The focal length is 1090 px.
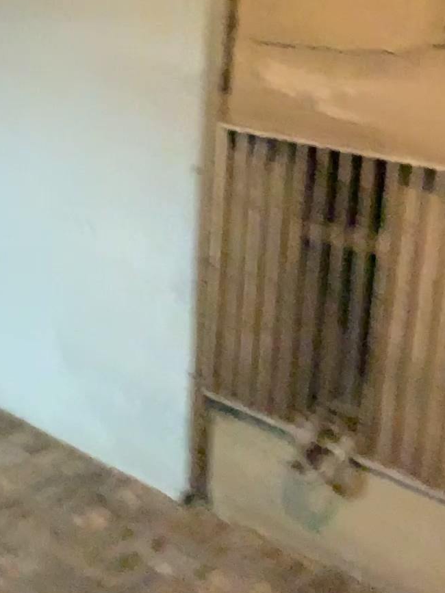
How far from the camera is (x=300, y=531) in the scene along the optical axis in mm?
2355

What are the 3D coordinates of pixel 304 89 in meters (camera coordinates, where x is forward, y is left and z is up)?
(2.12, -0.16, 0.40)

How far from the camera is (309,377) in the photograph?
2.28 meters

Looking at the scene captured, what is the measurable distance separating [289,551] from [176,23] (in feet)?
3.77

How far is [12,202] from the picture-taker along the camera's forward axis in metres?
2.94

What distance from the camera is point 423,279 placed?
201 cm

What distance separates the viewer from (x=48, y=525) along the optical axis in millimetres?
2529

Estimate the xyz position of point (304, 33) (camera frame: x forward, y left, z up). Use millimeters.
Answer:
(2088, -158, 505)

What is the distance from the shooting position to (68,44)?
2.60 meters

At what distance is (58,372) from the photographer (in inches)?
114

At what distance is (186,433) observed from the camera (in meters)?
2.51

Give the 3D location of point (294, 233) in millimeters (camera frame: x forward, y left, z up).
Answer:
(2226, -146, 128)

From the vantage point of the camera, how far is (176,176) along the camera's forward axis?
2360 millimetres
